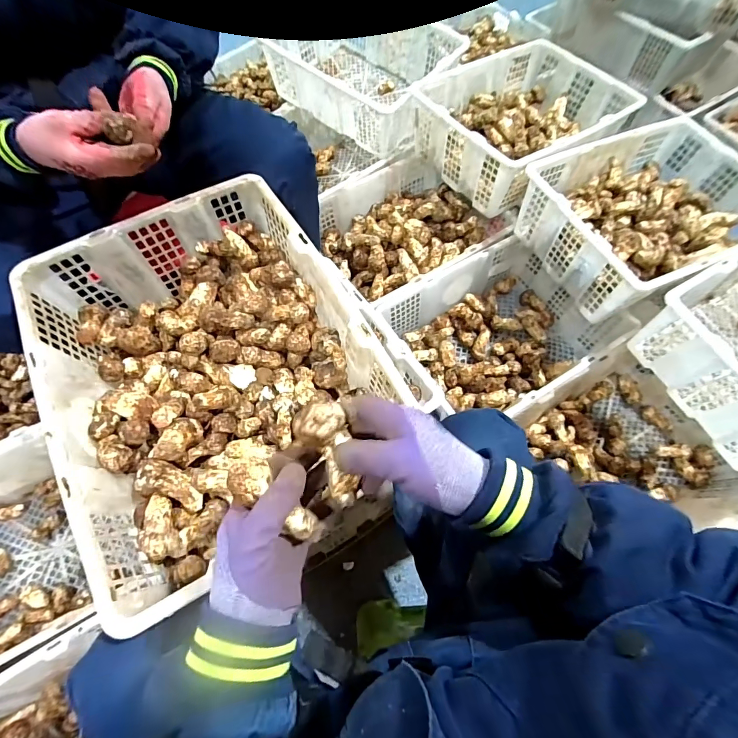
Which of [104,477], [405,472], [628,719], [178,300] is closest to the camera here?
[628,719]

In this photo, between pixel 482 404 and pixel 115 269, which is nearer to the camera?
pixel 115 269

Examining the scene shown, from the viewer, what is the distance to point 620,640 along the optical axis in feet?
0.574

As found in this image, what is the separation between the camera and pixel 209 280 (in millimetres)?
578

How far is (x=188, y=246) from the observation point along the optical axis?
0.594 m

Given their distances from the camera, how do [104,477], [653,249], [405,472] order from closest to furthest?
[405,472] → [104,477] → [653,249]

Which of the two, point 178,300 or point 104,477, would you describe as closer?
point 104,477

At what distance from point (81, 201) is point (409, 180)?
808mm

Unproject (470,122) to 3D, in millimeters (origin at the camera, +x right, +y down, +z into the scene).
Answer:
(255, -621, 981)

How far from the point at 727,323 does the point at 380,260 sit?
2.561 feet

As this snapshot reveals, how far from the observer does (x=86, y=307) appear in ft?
1.882

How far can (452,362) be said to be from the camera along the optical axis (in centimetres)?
93.0

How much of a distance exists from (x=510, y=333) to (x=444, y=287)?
0.701ft

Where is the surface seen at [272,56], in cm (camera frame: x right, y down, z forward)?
(-25.8, -83.9, 104.5)

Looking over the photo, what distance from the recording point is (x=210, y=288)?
0.580m

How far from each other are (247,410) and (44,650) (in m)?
0.505

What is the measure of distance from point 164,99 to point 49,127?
0.475 feet

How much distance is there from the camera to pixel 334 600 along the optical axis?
0.767 metres

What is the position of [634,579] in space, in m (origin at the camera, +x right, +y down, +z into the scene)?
(0.168, 0.133, 0.247)

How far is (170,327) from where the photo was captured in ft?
1.862

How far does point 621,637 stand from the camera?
176 millimetres

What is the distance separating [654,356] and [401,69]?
1.033 m

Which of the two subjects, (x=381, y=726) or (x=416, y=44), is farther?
(x=416, y=44)
